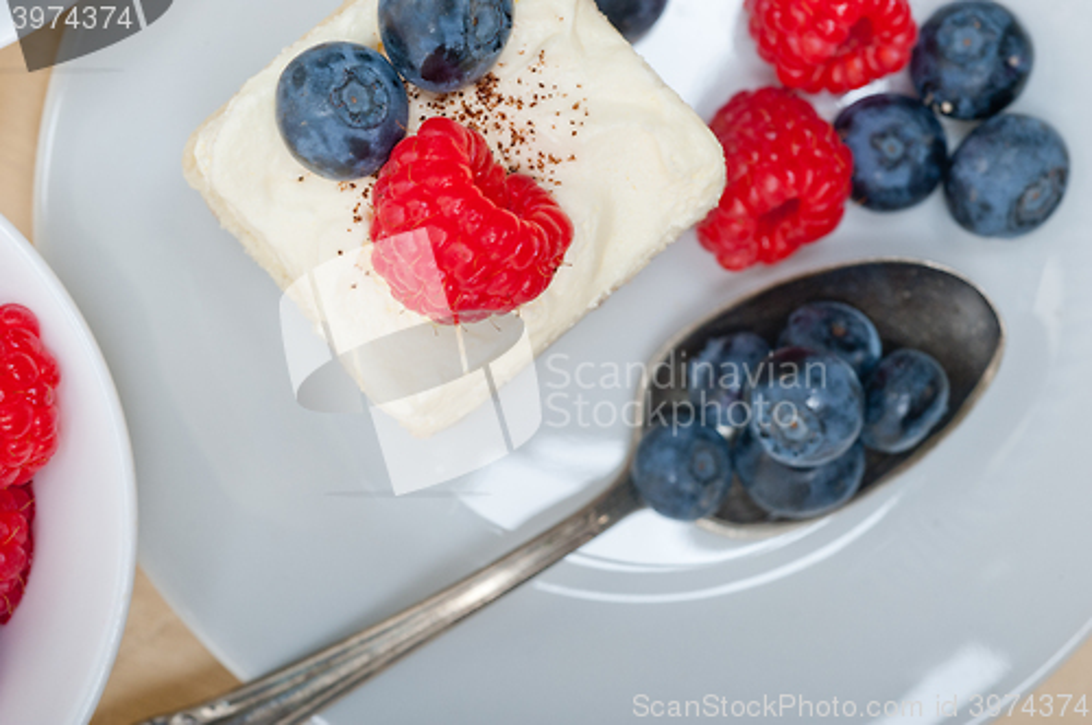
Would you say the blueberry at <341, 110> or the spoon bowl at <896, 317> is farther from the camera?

spoon bowl

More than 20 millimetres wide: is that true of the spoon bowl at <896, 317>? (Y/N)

Y

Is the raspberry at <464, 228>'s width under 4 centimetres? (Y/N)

Y

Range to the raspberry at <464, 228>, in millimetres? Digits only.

108

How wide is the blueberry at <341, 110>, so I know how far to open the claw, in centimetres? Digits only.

1.5

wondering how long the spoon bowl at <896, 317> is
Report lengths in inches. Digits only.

2.1

